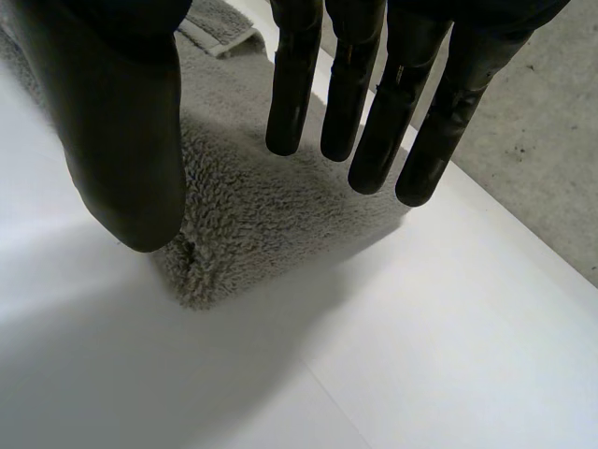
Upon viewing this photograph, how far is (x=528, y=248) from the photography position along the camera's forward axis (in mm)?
463

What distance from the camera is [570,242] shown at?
0.53 metres

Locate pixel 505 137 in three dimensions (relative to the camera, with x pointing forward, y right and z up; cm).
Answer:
(55.8, 32.0, 12.7)

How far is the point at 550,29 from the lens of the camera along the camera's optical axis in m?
0.50

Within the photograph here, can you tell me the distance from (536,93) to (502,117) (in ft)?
0.17

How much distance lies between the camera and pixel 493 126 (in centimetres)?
56.3

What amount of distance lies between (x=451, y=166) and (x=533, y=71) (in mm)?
170

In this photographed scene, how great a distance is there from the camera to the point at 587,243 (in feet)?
1.72

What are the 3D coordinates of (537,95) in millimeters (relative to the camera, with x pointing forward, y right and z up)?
(525, 348, 181)

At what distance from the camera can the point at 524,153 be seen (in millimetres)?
547

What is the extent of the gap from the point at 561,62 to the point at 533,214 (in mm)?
215

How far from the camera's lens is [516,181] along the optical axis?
559 mm

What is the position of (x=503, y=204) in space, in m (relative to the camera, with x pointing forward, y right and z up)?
(0.572, 0.324, 0.027)

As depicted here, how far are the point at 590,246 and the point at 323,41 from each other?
0.56 meters

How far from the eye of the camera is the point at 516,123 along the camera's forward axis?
0.55 metres

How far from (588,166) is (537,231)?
0.361 feet

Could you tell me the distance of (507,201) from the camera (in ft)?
1.87

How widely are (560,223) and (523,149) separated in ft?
0.40
